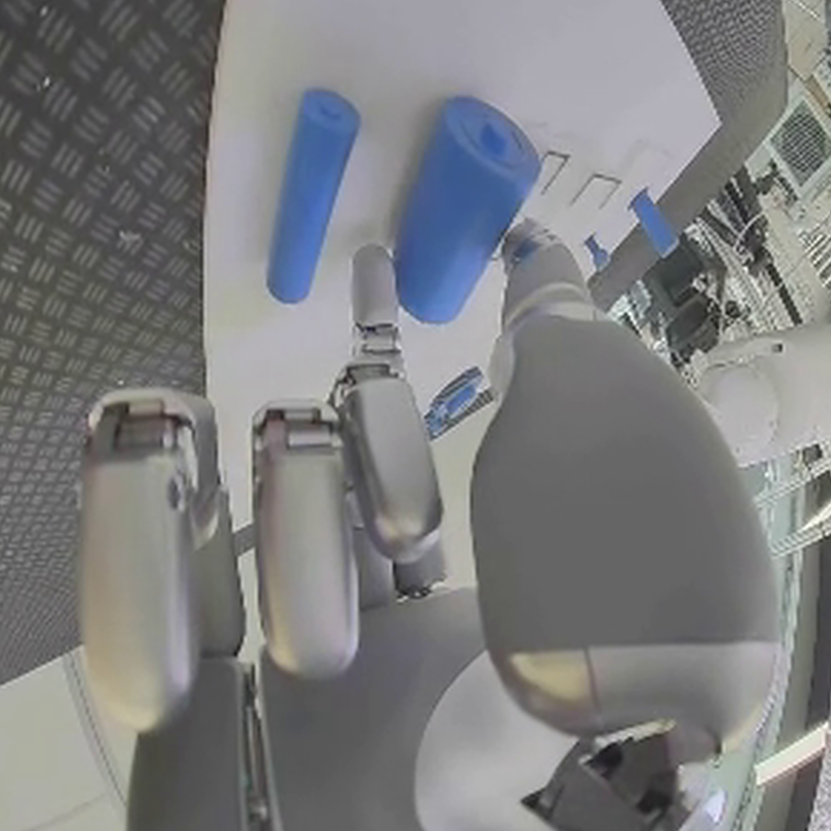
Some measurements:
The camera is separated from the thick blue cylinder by 10.9 cm.
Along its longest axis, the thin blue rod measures 5.0 cm.
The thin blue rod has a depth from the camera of 8.5 cm.
